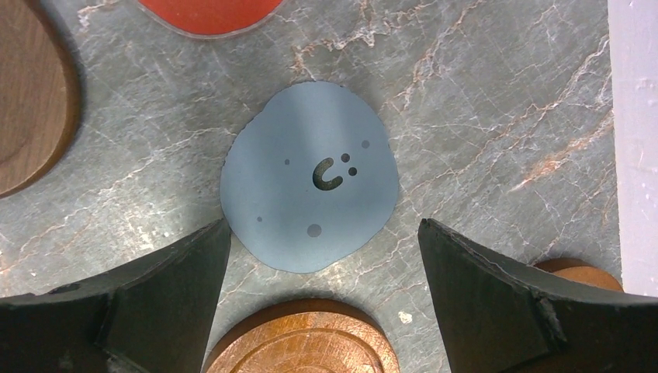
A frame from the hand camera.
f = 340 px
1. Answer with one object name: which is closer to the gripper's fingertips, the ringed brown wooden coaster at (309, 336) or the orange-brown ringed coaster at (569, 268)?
the ringed brown wooden coaster
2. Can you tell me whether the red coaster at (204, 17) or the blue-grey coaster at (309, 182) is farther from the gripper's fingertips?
the red coaster
